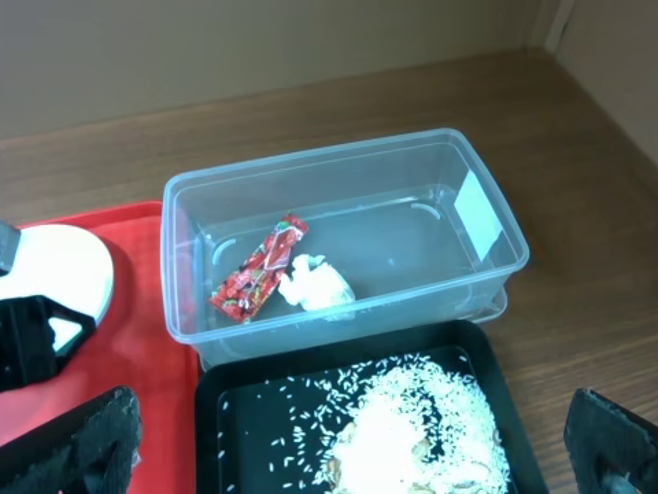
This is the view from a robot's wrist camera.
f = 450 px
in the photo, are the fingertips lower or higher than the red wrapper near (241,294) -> The fingertips are lower in the photo.
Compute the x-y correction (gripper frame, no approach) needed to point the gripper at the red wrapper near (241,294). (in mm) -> Move 116 mm to the left and 165 mm down.
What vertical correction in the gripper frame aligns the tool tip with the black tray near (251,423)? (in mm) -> In gripper coordinates, the vertical correction needed to align with the black tray near (251,423) is 243 mm down.
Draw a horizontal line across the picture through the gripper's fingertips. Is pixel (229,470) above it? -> No.
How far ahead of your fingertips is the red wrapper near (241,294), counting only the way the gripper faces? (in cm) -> Around 32.3 cm forward.
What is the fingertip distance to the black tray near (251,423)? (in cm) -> The gap is 34.5 cm.
